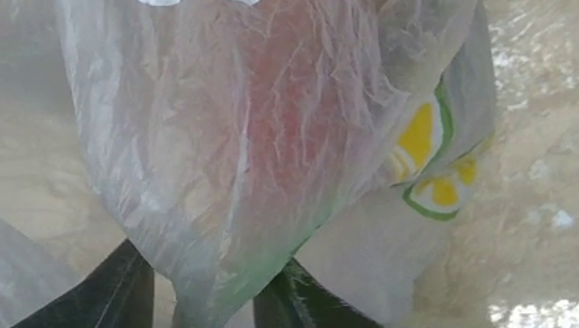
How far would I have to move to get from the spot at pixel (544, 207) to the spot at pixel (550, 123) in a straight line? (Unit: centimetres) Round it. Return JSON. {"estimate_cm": 4}
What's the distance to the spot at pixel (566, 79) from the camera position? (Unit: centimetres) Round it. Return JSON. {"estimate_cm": 35}
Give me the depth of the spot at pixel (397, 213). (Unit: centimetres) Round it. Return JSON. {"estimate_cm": 36}
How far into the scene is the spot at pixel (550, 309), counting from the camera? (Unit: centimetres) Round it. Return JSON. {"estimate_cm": 35}
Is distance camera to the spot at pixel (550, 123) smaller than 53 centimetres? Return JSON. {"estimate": true}
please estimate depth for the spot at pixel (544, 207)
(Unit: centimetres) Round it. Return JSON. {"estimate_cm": 35}
